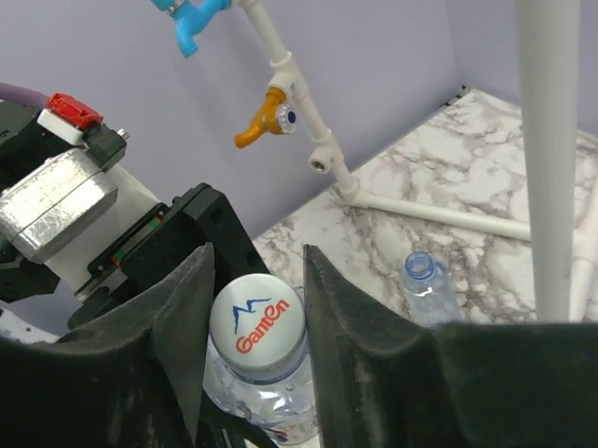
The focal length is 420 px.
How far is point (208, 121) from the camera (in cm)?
71.4
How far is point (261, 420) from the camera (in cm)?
16.0
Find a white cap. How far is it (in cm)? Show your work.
Location: (258, 311)
Endpoints: (257, 274), (257, 380)
Size in pixels = 380 - 274 = 106 px
True size ≈ 3.2 cm
Depth = focal length * true size / size in pixels = 420 * 3.2 / 106 = 12.7 cm
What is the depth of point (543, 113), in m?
0.210
